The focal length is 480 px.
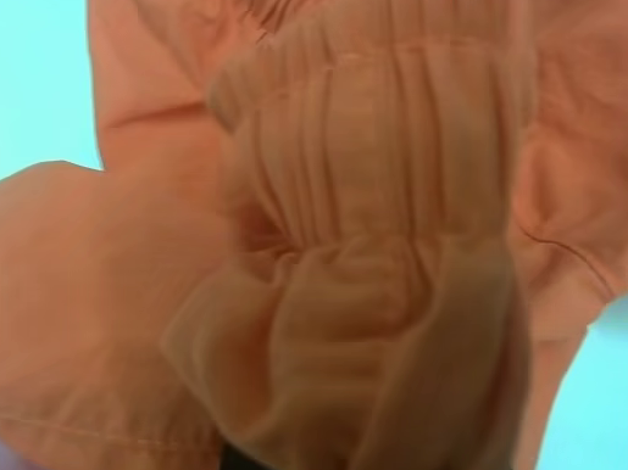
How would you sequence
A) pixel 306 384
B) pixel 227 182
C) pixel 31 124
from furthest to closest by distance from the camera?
pixel 31 124
pixel 227 182
pixel 306 384

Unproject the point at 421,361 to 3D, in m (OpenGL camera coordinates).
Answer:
(0.017, -0.020, -0.078)

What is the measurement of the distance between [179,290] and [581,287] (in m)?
0.091

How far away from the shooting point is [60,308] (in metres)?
0.109

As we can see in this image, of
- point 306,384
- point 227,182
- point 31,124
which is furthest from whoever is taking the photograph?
point 31,124

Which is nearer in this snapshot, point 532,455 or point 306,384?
point 306,384

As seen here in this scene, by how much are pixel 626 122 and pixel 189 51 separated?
0.107 m

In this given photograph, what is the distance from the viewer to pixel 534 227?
0.376 feet

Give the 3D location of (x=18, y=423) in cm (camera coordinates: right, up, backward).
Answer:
(-6.2, -4.0, -9.7)

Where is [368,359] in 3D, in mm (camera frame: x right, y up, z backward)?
(9, -20, -79)

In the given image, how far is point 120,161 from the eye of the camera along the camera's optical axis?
4.88 inches

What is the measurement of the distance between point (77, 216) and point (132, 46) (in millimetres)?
47

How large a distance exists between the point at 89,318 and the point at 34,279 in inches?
0.69

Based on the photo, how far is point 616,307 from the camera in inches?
4.76

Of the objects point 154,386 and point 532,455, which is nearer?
point 154,386

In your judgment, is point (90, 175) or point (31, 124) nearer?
point (90, 175)

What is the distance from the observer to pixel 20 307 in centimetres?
10.8

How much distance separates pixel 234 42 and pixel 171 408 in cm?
9.0

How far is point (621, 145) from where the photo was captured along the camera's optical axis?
0.116 metres

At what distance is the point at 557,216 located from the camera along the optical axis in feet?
0.379

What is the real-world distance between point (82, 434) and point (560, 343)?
0.357 feet

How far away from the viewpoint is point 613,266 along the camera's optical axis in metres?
0.112

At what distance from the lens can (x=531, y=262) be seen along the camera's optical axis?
11.0 centimetres
